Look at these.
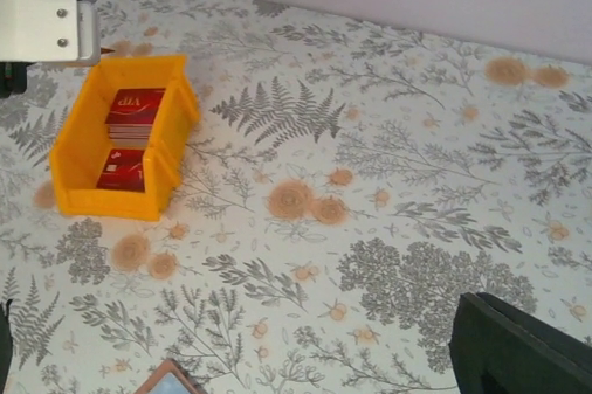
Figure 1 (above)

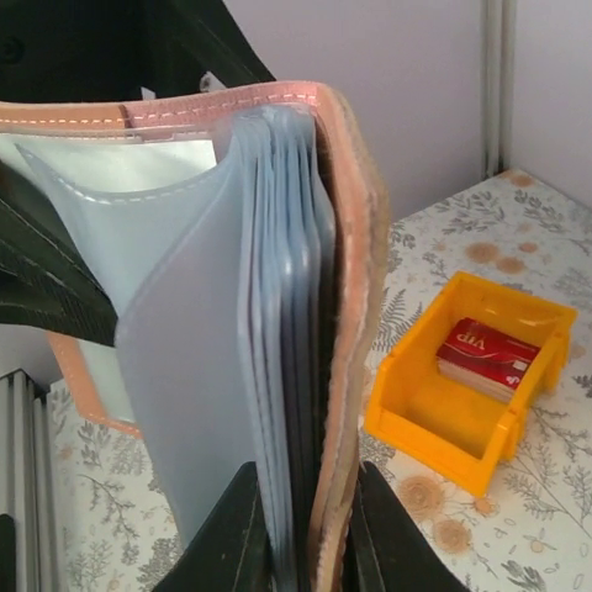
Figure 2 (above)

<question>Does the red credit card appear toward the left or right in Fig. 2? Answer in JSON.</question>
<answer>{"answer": "right"}</answer>
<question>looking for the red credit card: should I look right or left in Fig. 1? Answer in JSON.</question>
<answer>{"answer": "left"}</answer>
